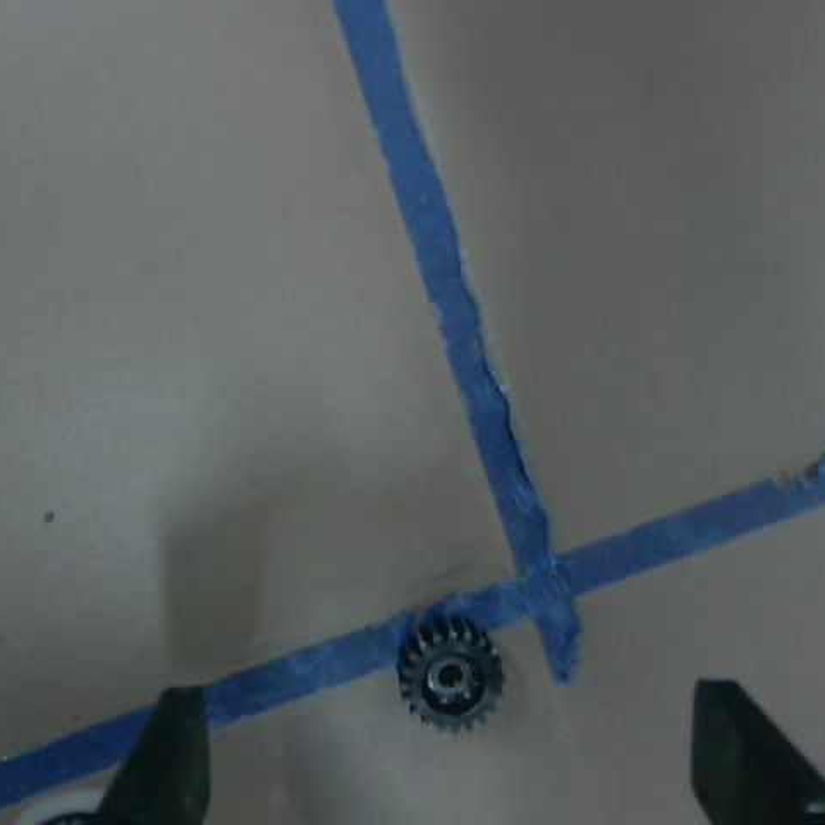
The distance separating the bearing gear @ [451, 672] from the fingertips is 1.0cm.
